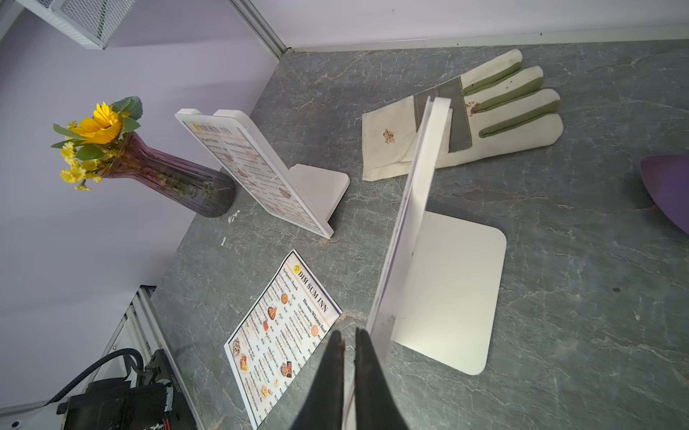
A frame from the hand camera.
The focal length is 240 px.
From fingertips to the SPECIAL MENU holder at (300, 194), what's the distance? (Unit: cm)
23.1 centimeters from the fingertips.
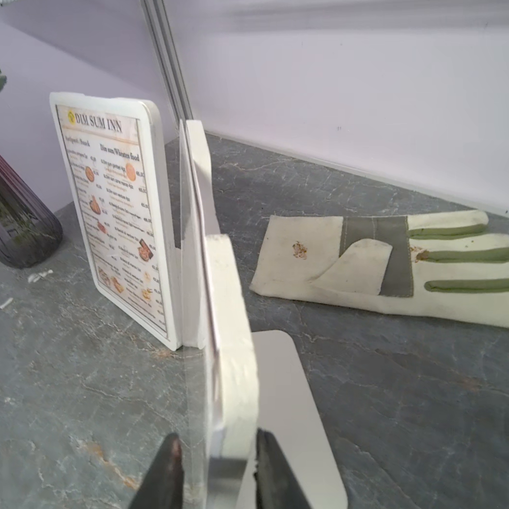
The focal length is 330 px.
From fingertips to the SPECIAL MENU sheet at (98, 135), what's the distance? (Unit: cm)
26.5 centimeters from the fingertips.
